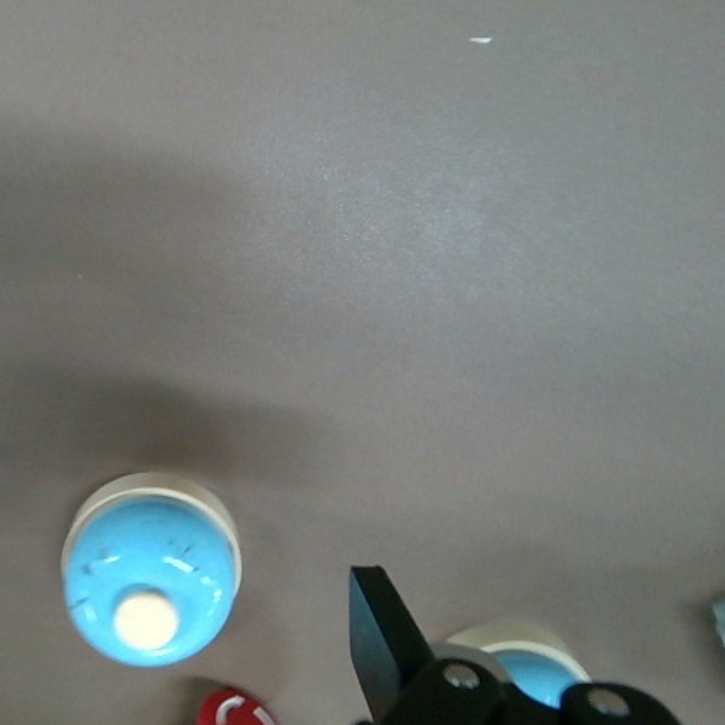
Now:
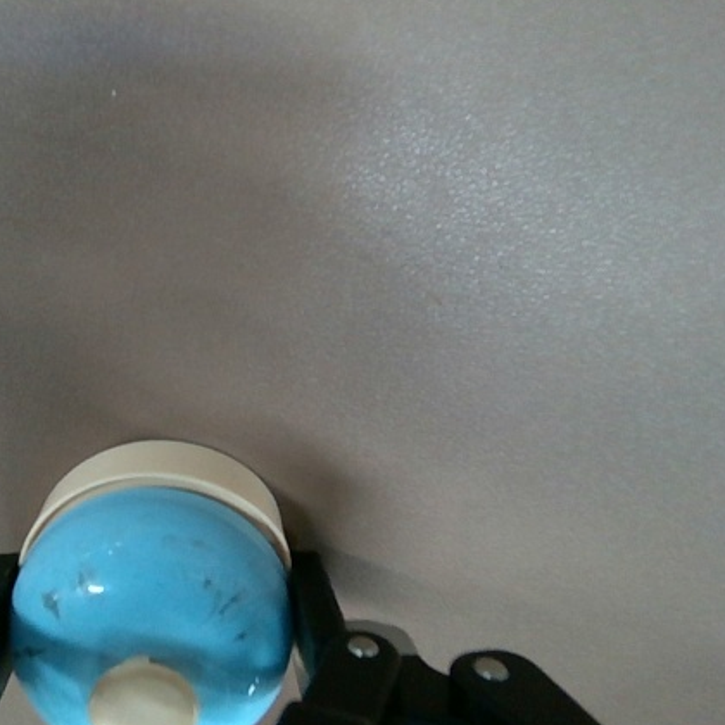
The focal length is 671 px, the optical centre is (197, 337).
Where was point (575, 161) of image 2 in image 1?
[335, 268]
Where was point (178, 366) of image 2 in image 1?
[140, 423]
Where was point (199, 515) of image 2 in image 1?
[164, 505]
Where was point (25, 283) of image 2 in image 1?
[42, 390]
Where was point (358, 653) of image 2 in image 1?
on the gripper
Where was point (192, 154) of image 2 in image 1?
[124, 302]
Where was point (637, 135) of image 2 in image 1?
[364, 249]
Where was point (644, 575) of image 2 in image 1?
[447, 499]
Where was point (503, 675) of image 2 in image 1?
on the gripper
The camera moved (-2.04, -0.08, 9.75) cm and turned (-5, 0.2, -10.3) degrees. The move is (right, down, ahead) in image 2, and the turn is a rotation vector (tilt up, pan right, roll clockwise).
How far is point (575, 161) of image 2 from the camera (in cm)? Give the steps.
Same point in image 1: (335, 268)
Lens distortion: small
Corrected for the turn = (335, 268) rotated by (5, -0.2, 10.3) degrees = (350, 235)
Parallax in x = 350 − 575 = -225 px
Pixels from centre = 350 − 197 = 153 px
Depth = (focal length × move right − pixels from centre × move ahead) / parallax = (671 × (-2.04) − 153 × 9.75) / (-225) = (-1368.84 − 1491.75) / (-225) = -2860.59 / (-225) = 12.7 cm
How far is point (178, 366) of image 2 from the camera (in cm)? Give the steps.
Same point in image 1: (140, 423)
Lens distortion: small
Corrected for the turn = (140, 423) rotated by (5, -0.2, 10.3) degrees = (129, 353)
Parallax in x = 129 − 178 = -49 px
Pixels from centre = 129 − 197 = -68 px
Depth = (focal length × move right − pixels from centre × move ahead) / parallax = (671 × (-2.04) − (-68) × 9.75) / (-49) = (-1368.84 − (-663)) / (-49) = -705.84 / (-49) = 14.4 cm
